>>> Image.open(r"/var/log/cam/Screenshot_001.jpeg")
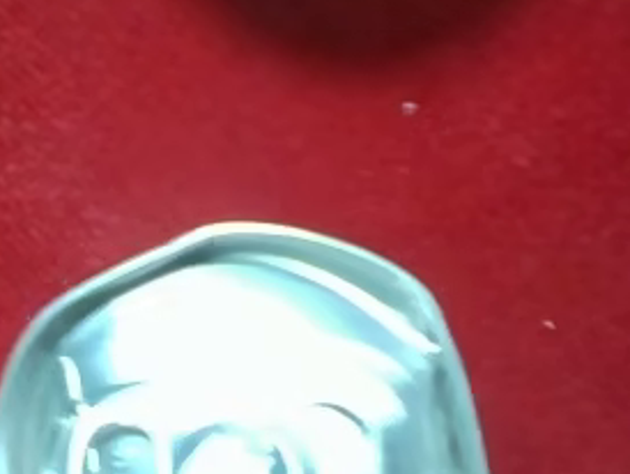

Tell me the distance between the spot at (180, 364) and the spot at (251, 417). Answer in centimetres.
0.9
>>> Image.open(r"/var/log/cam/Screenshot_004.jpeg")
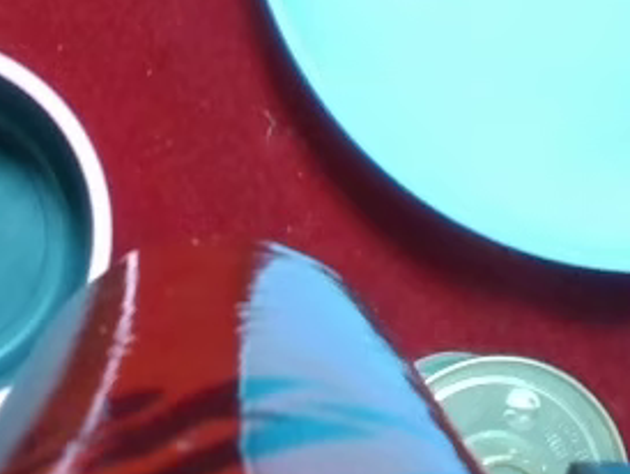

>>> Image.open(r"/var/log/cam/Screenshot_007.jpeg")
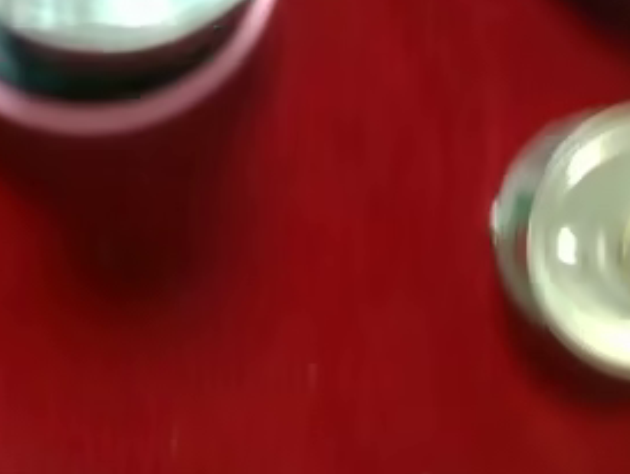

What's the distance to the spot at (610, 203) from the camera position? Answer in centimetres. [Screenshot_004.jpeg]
36.9
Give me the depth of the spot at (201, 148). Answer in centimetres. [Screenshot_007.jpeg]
35.6
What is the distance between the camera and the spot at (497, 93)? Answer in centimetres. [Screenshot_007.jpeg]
37.0
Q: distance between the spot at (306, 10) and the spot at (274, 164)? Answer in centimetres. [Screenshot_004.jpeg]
4.3
